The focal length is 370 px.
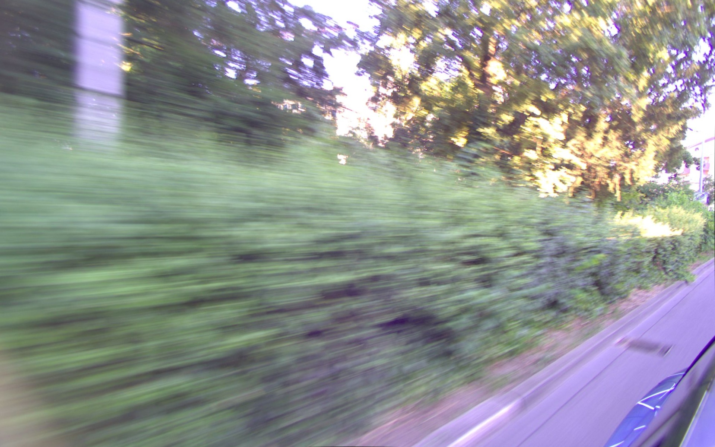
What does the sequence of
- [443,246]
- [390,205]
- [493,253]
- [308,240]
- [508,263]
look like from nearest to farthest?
[308,240] < [390,205] < [443,246] < [493,253] < [508,263]

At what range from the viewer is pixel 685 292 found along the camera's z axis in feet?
24.0

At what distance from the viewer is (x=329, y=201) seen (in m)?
2.53

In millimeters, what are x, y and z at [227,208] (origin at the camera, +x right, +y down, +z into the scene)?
(-669, -55, 1980)

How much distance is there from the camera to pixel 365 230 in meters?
2.59

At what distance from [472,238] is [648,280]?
249 inches

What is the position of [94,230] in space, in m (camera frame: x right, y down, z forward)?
(-1.17, 0.05, 1.67)

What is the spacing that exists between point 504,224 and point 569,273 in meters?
2.18

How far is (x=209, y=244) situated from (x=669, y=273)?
10434mm

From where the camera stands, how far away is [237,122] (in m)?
4.77

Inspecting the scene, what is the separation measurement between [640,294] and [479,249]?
5.18 metres

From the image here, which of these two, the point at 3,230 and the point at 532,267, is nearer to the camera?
the point at 3,230

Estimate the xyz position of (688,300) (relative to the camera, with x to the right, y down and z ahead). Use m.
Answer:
(6.00, 1.41, 6.61)

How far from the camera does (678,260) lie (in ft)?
30.2

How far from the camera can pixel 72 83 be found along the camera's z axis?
2783 millimetres

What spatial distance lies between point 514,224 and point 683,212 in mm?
13502

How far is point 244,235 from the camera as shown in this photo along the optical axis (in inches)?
71.9

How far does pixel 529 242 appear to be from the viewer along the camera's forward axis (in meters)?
3.93

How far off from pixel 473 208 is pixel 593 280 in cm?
364

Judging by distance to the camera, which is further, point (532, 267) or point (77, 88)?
point (532, 267)

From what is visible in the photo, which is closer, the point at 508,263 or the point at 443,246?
the point at 443,246

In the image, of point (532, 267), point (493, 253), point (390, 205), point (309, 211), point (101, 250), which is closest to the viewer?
point (101, 250)

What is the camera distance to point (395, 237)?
2.74 m
